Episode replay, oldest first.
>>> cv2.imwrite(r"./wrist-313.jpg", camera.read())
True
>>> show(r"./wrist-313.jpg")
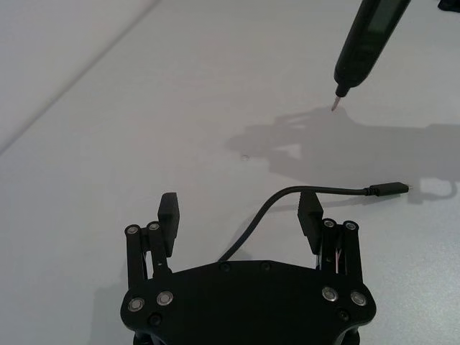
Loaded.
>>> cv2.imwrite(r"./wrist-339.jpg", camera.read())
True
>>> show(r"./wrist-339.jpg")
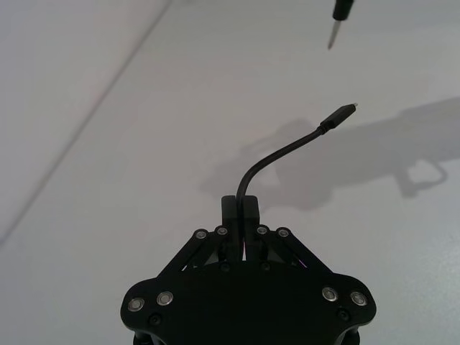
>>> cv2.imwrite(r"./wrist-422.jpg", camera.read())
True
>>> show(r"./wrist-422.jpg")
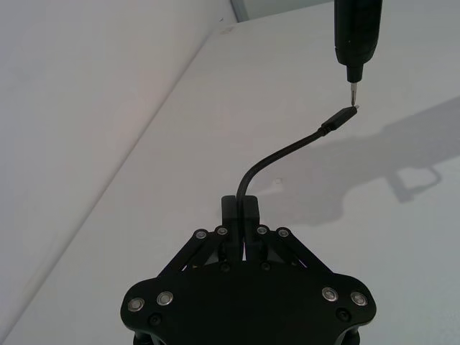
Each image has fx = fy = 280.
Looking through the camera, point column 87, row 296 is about 31.9 cm away.
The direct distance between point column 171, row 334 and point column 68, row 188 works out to 39.3 cm.
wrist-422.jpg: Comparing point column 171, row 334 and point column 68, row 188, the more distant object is point column 68, row 188.
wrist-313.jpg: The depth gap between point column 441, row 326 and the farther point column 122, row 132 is 12.9 cm.
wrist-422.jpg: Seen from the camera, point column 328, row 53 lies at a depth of 43.6 cm.
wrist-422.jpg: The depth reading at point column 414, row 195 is 24.4 cm.
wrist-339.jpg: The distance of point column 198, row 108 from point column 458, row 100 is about 26.9 cm.
